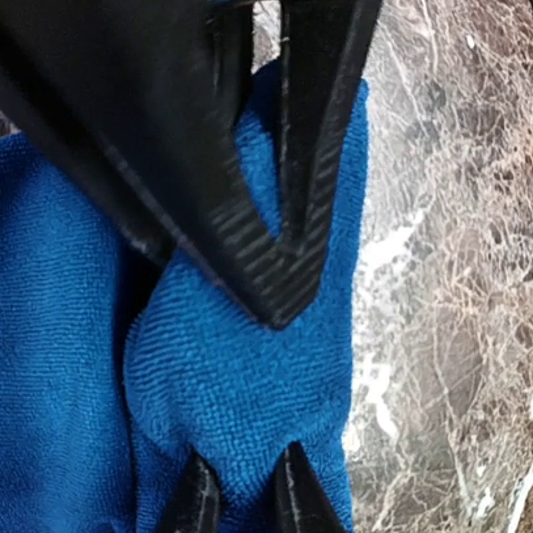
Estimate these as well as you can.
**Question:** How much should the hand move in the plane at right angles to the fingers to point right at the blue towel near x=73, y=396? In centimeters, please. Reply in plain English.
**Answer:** Needs 4.2 cm left and 0.8 cm up to point at the blue towel.

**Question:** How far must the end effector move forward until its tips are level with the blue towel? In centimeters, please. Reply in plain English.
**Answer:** Close to 1.0 cm.

